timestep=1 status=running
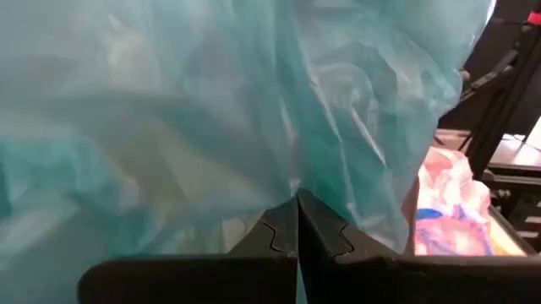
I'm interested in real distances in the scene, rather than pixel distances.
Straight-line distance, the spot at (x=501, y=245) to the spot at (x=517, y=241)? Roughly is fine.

Close to 35 mm.

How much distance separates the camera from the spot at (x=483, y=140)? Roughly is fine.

Roughly 502 mm.

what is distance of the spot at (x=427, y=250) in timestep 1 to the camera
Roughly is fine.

Roughly 313 mm.

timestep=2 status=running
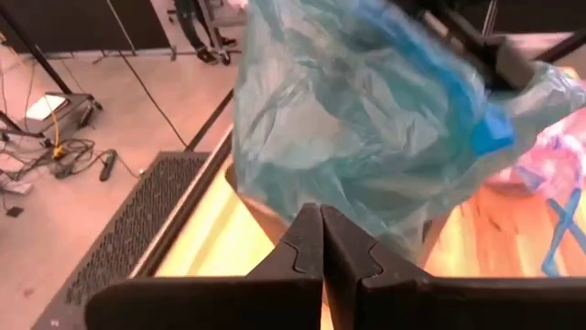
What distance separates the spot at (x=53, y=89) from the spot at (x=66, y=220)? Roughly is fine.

My estimate is 1655 mm.

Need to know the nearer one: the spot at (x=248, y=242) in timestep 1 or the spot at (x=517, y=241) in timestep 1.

The spot at (x=248, y=242) in timestep 1 is nearer the lens.

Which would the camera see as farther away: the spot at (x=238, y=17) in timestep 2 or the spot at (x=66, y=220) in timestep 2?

Looks like the spot at (x=238, y=17) in timestep 2.

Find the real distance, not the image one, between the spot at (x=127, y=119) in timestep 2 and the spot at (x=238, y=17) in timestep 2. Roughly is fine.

Looks like 1255 mm.

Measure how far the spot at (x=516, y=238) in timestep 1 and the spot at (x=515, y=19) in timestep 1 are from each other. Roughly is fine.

Roughly 361 mm.

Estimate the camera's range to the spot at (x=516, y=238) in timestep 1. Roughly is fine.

I'd say 442 mm.

